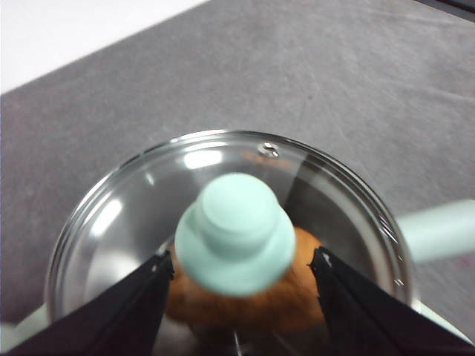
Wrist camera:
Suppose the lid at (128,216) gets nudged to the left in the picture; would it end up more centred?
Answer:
no
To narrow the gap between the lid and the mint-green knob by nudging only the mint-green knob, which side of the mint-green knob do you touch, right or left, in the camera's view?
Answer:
right
